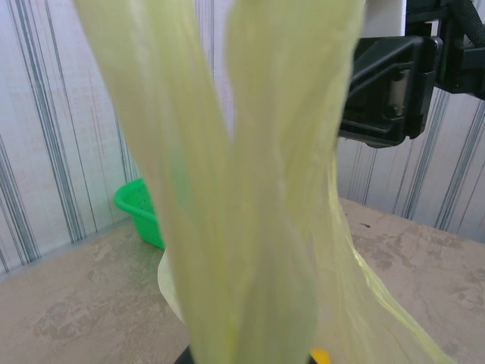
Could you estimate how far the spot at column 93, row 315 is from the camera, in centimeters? 41.5 cm.
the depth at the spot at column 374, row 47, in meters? 0.173 m.
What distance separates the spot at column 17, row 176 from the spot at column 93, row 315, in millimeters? 266 mm.
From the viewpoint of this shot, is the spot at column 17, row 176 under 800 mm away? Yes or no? Yes.
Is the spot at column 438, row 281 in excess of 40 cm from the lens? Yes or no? Yes.
